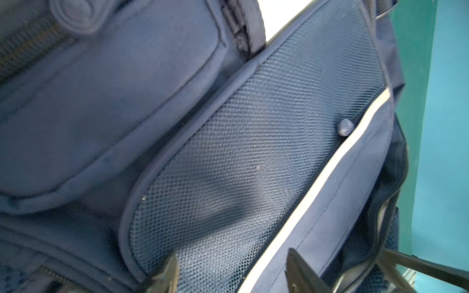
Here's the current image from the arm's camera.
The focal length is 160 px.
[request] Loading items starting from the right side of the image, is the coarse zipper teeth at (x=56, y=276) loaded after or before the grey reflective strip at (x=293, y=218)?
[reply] After
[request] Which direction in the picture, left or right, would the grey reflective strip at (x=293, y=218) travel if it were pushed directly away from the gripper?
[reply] Right
